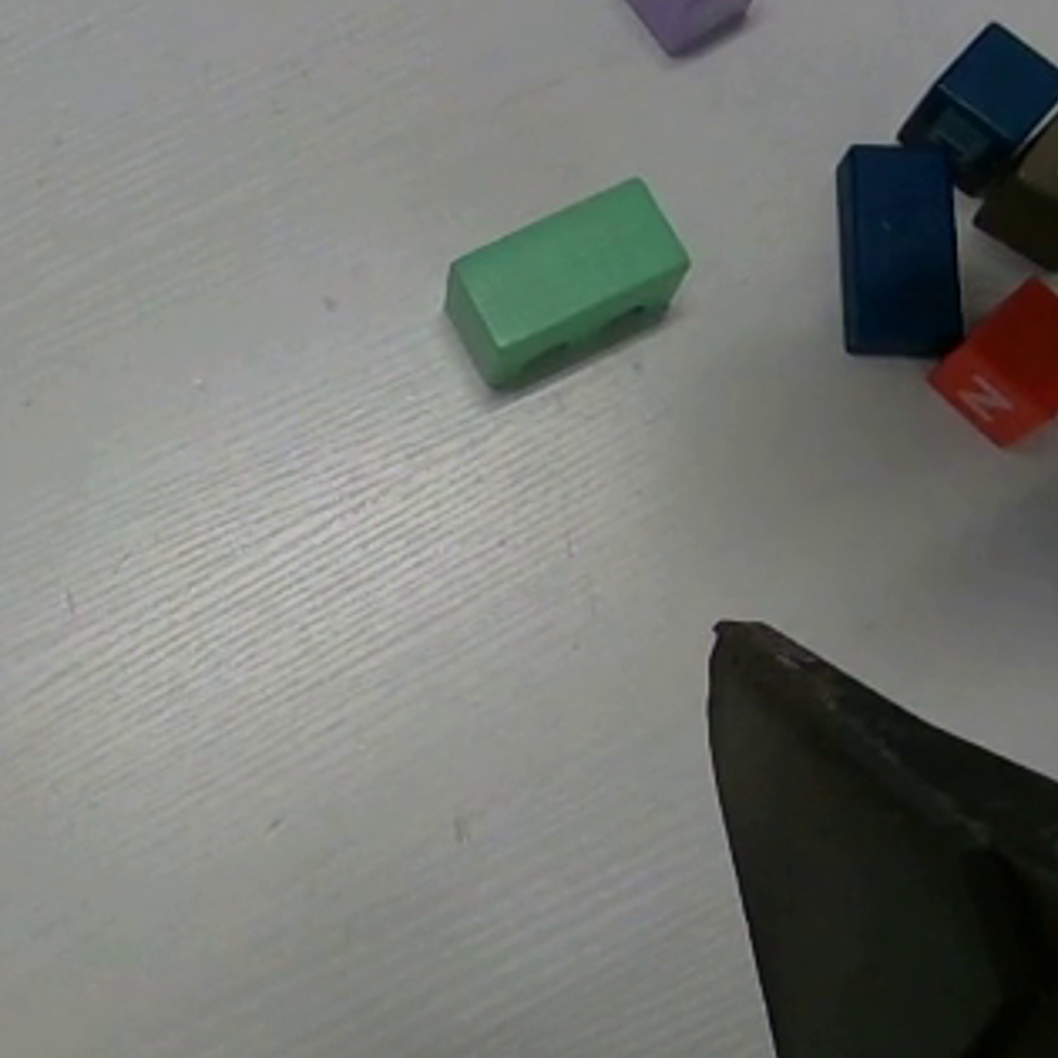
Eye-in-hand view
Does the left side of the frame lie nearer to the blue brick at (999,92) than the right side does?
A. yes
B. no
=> B
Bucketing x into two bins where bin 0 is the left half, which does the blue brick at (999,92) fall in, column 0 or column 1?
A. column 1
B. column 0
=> A
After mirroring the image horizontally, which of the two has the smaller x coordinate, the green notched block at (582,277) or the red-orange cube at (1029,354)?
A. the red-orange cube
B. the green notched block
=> A
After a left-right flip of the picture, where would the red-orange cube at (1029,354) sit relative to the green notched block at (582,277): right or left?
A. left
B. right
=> A
